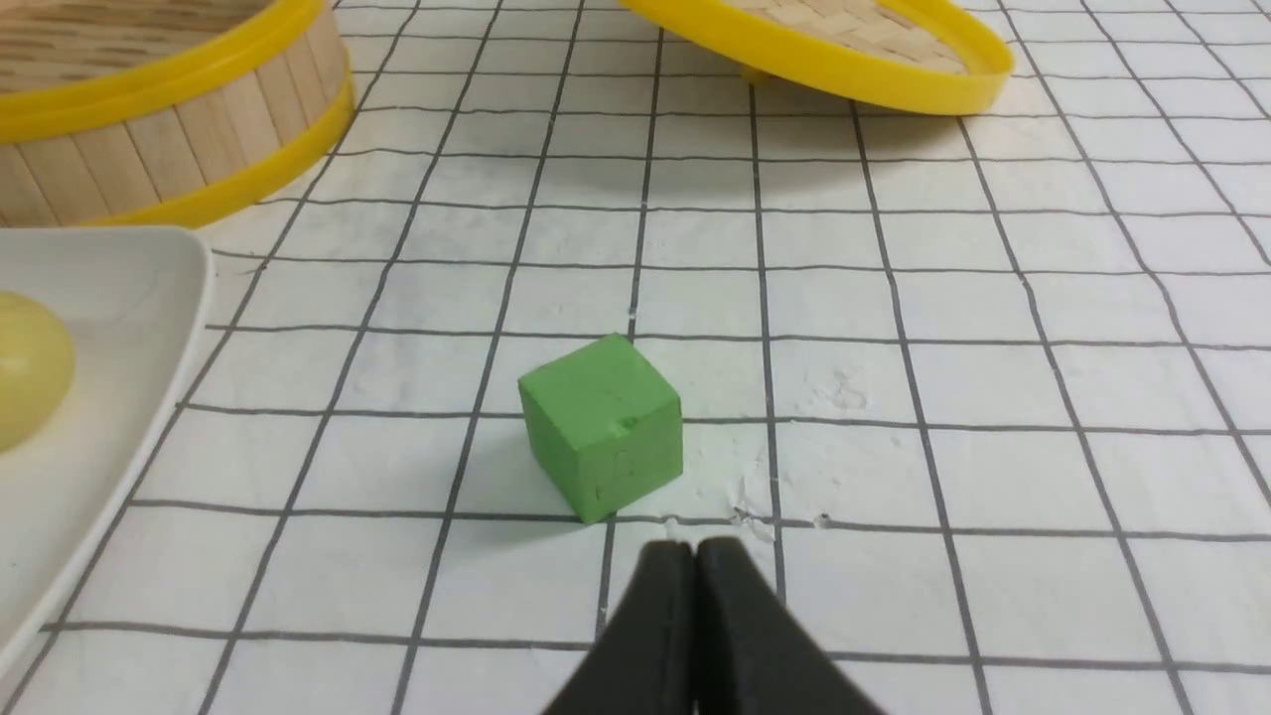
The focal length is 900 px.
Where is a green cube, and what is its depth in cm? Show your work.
Position in the image: (603, 424)
Edge pixels: (565, 355), (646, 494)
Apparent span = √((646 - 565)² + (494 - 355)²) = 161 px
Physical span ≈ 4.8 cm
Distance from the camera = focal length · physical span / apparent span = 900 · 4.8 / 161 = 26.8 cm
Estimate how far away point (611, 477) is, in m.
0.26
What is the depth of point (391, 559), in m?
0.26
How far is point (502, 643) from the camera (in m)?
0.24
